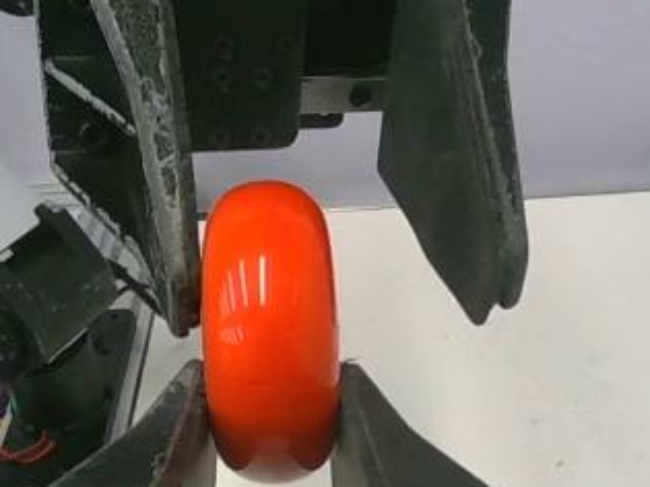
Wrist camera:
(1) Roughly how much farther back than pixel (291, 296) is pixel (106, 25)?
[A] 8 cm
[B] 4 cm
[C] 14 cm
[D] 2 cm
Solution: [D] 2 cm
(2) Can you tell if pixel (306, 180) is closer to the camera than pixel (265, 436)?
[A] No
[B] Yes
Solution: [A] No
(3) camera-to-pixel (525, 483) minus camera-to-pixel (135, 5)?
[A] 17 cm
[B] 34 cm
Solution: [B] 34 cm
